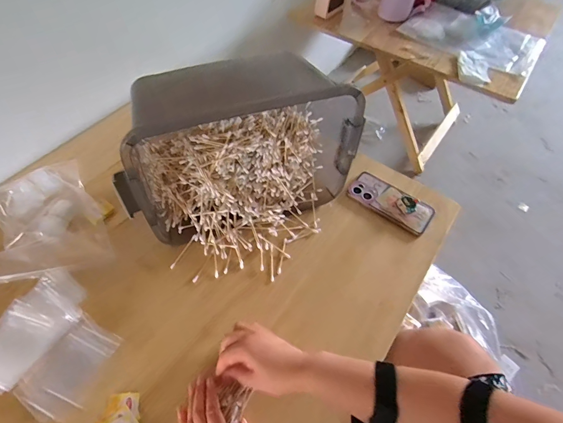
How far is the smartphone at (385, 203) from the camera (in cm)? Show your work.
Edge pixels: (353, 180), (429, 224)
True span across the line of sight ≈ 17.6 cm
Apparent span = √((429 - 353)² + (224 - 180)²) = 88 px
Focal length ≈ 320 px
Depth = focal length × true span / apparent span = 320 × 17.6 / 88 = 64.0 cm
